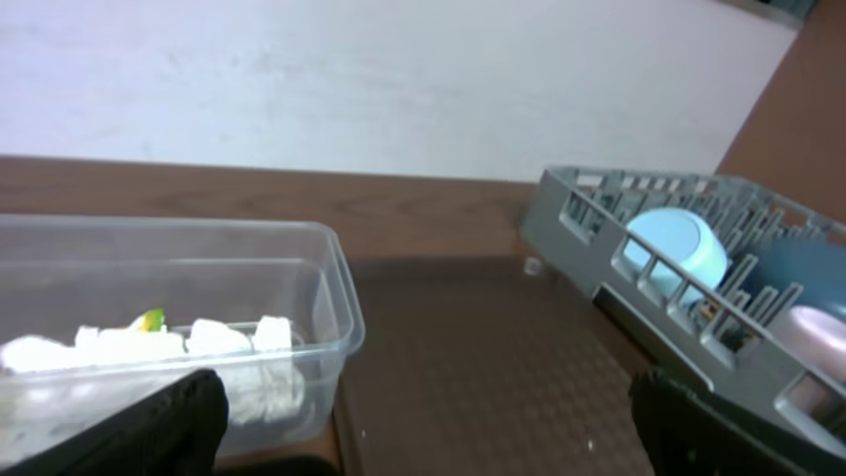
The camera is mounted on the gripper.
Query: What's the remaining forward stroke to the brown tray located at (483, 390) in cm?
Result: about 19.4 centimeters
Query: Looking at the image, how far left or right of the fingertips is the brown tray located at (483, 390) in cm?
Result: right 4.7 centimeters
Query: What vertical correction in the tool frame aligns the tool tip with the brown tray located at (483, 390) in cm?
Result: down 19.8 centimeters
